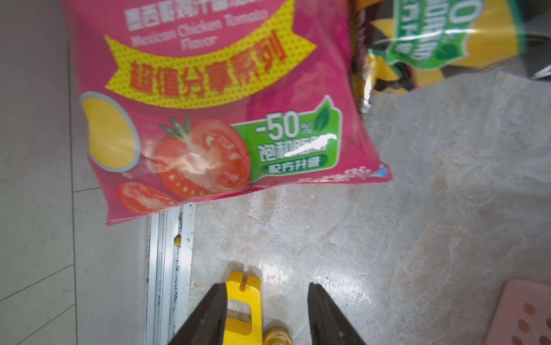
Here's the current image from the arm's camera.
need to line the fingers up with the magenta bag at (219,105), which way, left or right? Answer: left
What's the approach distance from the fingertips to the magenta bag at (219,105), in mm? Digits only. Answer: 43
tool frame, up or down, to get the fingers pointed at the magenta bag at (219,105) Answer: up
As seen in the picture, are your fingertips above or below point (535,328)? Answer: above
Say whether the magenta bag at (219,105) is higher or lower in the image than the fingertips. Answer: higher
